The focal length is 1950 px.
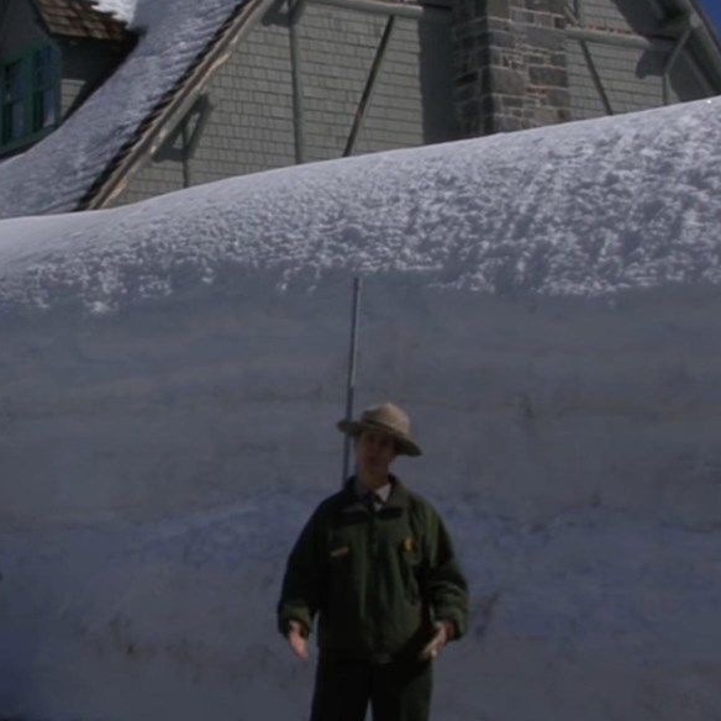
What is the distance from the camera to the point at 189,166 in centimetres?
1735

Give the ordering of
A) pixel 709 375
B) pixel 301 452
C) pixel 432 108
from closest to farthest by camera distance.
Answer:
1. pixel 709 375
2. pixel 301 452
3. pixel 432 108

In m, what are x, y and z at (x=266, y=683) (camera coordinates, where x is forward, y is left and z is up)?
(7.95, 0.38, -1.31)

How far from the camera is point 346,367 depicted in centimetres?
819

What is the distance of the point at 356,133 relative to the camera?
18.3 metres

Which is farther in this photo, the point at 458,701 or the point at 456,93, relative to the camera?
the point at 456,93

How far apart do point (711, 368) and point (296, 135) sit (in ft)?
37.0

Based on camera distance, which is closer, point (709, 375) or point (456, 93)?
point (709, 375)

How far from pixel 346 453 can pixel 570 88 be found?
1234 cm

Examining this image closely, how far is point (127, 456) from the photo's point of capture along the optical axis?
29.7 ft

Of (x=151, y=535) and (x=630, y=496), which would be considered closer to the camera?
(x=630, y=496)

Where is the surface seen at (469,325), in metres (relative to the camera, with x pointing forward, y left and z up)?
(7.78, -0.44, 0.14)

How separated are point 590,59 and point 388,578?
14268 millimetres

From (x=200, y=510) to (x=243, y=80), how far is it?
31.5 feet

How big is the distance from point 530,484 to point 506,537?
0.73ft

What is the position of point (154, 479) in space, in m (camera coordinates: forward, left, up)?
(8.92, 0.94, -0.54)

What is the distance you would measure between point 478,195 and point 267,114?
9.90 meters

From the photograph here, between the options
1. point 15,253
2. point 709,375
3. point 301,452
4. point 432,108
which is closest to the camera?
point 709,375

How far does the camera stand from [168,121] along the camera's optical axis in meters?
17.0

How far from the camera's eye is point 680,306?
7137 millimetres

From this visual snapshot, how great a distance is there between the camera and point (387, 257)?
324 inches

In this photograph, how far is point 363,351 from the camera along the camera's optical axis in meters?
8.13

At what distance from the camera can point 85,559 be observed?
29.7 feet
